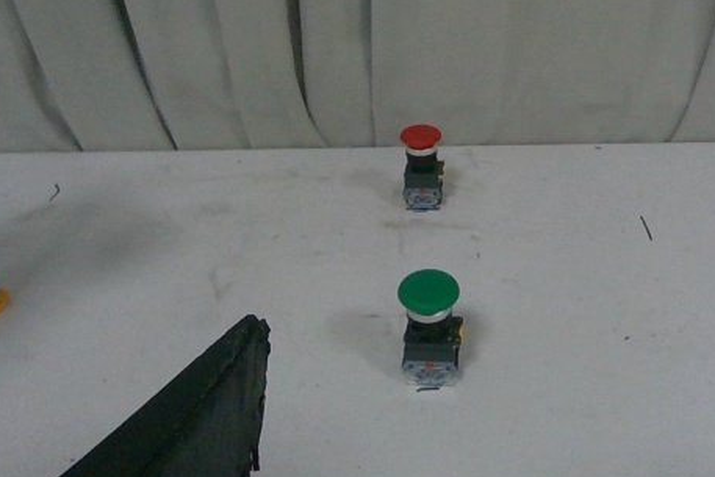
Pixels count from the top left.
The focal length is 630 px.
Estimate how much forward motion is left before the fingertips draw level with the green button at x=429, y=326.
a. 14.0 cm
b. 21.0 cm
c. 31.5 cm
b
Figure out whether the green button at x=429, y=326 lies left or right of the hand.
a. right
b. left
b
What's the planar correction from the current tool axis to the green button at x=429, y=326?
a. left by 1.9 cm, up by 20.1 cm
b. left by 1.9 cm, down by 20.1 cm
b
